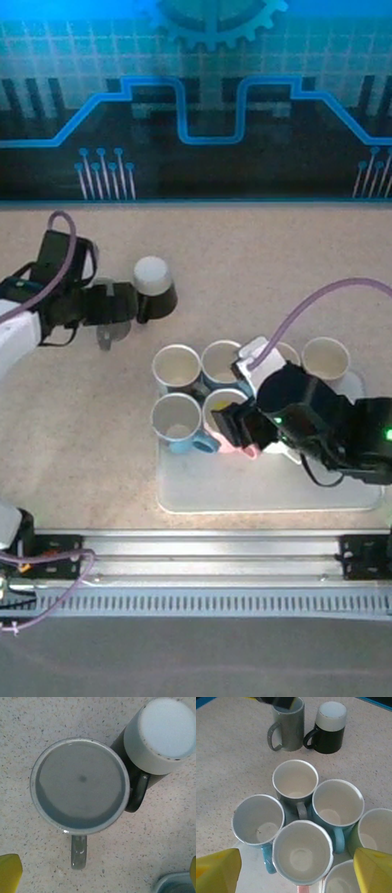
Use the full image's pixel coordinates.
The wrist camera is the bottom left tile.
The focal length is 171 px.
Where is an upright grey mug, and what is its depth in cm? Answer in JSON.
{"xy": [80, 784], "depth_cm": 13.0}
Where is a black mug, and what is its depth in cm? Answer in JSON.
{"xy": [162, 736], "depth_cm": 15.9}
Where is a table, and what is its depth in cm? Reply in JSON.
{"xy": [7, 741], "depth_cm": 23.2}
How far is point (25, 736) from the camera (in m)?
0.237
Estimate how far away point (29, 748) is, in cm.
23.6
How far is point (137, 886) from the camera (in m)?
0.239
